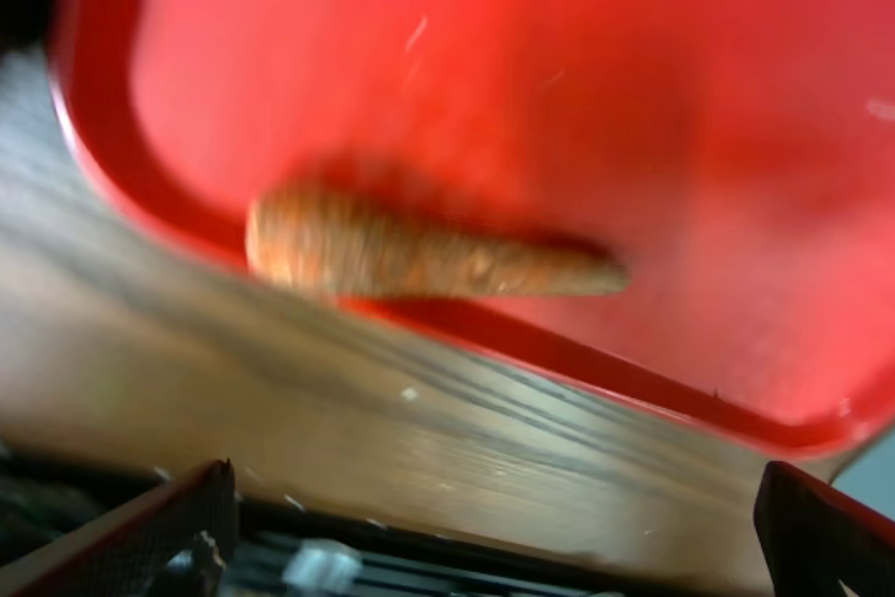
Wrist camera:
The red tray at [776, 143] lies to the gripper's right.
The arm's lateral step to align the jaws with the carrot at [335, 247] is 5.0 centimetres left.
Only counting the approach direction, the red tray at [776, 143] is forward of the fingertip plane by 14.5 centimetres.
In the gripper frame, the carrot at [335, 247]'s up/down displacement from the approach line is 1.3 centimetres up.
The axial distance from the jaws to the carrot at [335, 247] is 8.7 centimetres.
